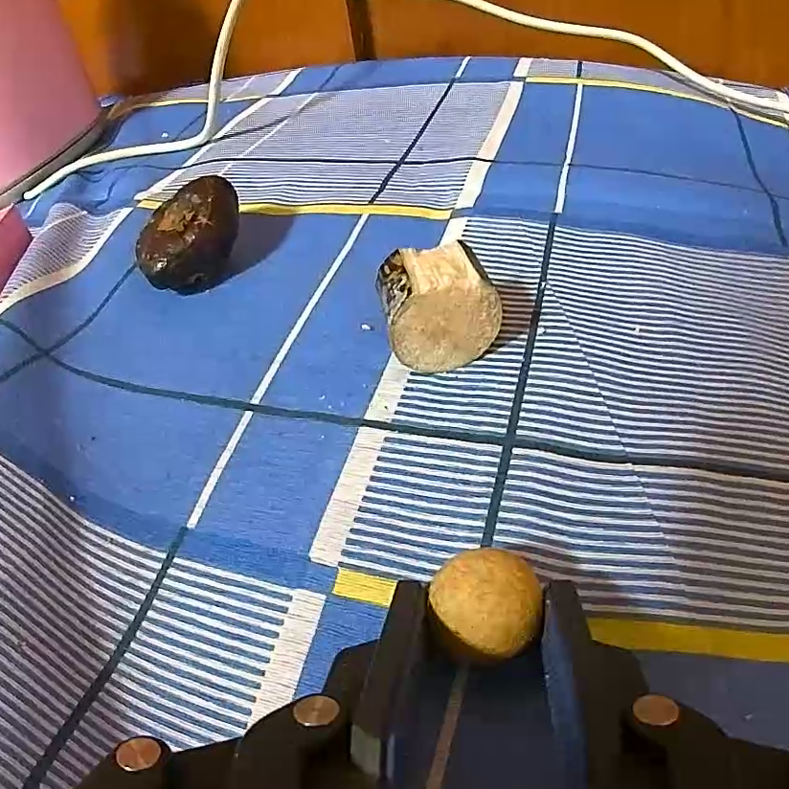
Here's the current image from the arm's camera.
The longer of the dark fruit near (188, 234) and the small tan round fruit near (484, 604) in real life is the dark fruit.
Camera depth of the small tan round fruit near (484, 604) relative to the dark fruit near (188, 234): closer.
Along the camera's depth axis, the cut stub relative to the small tan round fruit near (484, 604) is farther.
In order to be centred horizontally, the dark fruit near (188, 234) would have to be shifted to the right.
The small tan round fruit near (484, 604), compared to the dark fruit near (188, 234), appears on the right side in the image.
In this photo, the way the cut stub must go, left or right, to reach the dark fruit near (188, 234) is left.
Along the image's vertical axis, the dark fruit near (188, 234) is displaced from the small tan round fruit near (484, 604) in this direction: up.
the on-screen vertical direction for getting the cut stub to the small tan round fruit near (484, 604) is down
